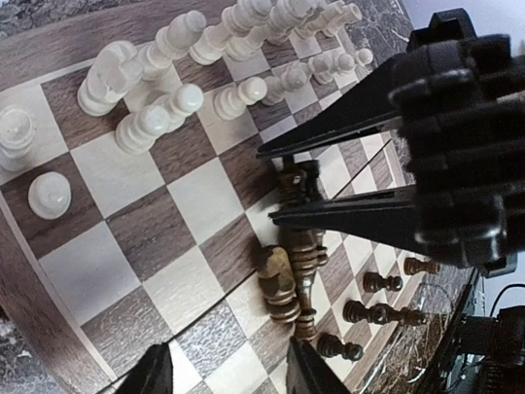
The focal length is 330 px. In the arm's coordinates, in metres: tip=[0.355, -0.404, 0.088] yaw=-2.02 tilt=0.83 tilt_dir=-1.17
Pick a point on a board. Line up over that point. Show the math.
Board: pixel (145, 264)
Spot straight below the gripper: (163, 325)
Gap right in the picture: about -0.008 m
Gap up in the picture: about 0.026 m
Picture right, in the arm's axes = (cos(yaw), sin(yaw)) = (cos(-2.02), sin(-2.02)) = (-0.434, -0.901)
Picture up, in the arm's axes = (-sin(yaw), cos(yaw)) = (0.901, -0.434)
Move = gap right * picture right + gap up * picture up = -0.008 * (-0.434, -0.901) + 0.026 * (0.901, -0.434) = (0.027, -0.004) m
Goal = tip + move = (0.355, -0.404) + (0.027, -0.004) = (0.382, -0.408) m
Length of the move = sqrt(0.027^2 + (-0.004)^2) = 0.027 m
Lined up before moving (within 0.02 m)? 0.027 >= 0.02, so no
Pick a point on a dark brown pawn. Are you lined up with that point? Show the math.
Dark brown pawn: pixel (331, 346)
Spot straight below the gripper: (163, 325)
Gap right in the picture: about 0.104 m
Gap up in the picture: about -0.032 m
Picture right, in the arm's axes = (cos(yaw), sin(yaw)) = (cos(-2.02), sin(-2.02)) = (-0.434, -0.901)
Picture up, in the arm's axes = (-sin(yaw), cos(yaw)) = (0.901, -0.434)
Move = gap right * picture right + gap up * picture up = 0.104 * (-0.434, -0.901) + (-0.032) * (0.901, -0.434) = (-0.074, -0.080) m
Goal = tip + move = (0.355, -0.404) + (-0.074, -0.080) = (0.281, -0.484) m
Length of the move = sqrt((-0.074)^2 + (-0.080)^2) = 0.109 m
Lined up (within 0.02 m)? 0.109 >= 0.02, so no
